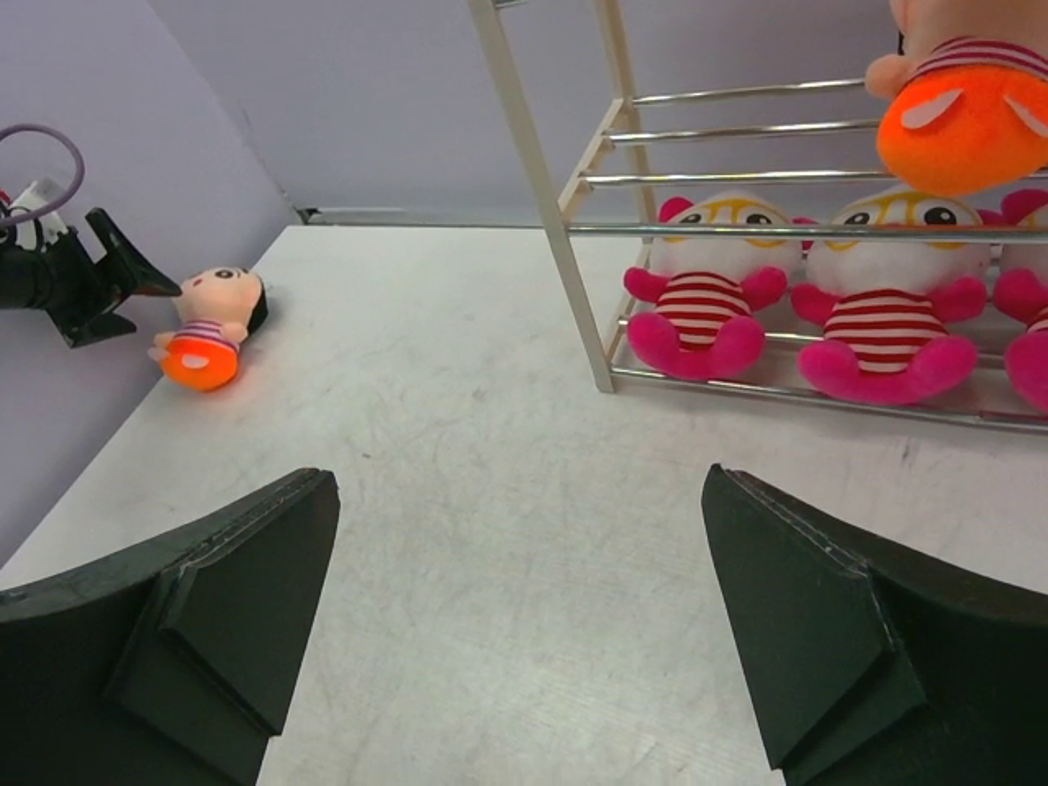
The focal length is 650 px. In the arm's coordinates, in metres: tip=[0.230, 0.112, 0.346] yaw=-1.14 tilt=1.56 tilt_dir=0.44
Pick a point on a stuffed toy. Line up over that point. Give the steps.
Stuffed toy: at (966, 121)
Spot straight below the gripper: (693, 753)
Gap right in the picture ≈ 0.206 m
Gap up in the picture ≈ 0.230 m
Picture right, in the arm's axes = (cos(yaw), sin(yaw)) = (cos(-1.14), sin(-1.14)) = (0.418, -0.909)
Picture up, in the arm's axes = (-sin(yaw), cos(yaw)) = (0.909, 0.418)
Move = gap right × picture right + gap up × picture up = 0.206 × (0.418, -0.909) + 0.230 × (0.909, 0.418) = (0.295, -0.091) m
New position = tip + move = (0.230, 0.112) + (0.295, -0.091) = (0.525, 0.021) m
Length of the move = √(0.295² + (-0.091)²) = 0.309 m
Lined up already (within 0.02 m)? 0.309 ≥ 0.02, so no
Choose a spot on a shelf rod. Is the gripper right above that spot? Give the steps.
Shelf rod: at (842, 126)
Spot straight below the gripper: (693, 753)
Gap right in the picture ≈ 0.183 m
Gap up in the picture ≈ 0.345 m
Picture right, in the arm's axes = (cos(yaw), sin(yaw)) = (cos(-1.14), sin(-1.14)) = (0.418, -0.909)
Picture up, in the arm's axes = (-sin(yaw), cos(yaw)) = (0.909, 0.418)
Move = gap right × picture right + gap up × picture up = 0.183 × (0.418, -0.909) + 0.345 × (0.909, 0.418) = (0.390, -0.022) m
New position = tip + move = (0.230, 0.112) + (0.390, -0.022) = (0.620, 0.090) m
Length of the move = √(0.390² + (-0.022)²) = 0.391 m
Lined up (within 0.02 m)? 0.391 ≥ 0.02, so no
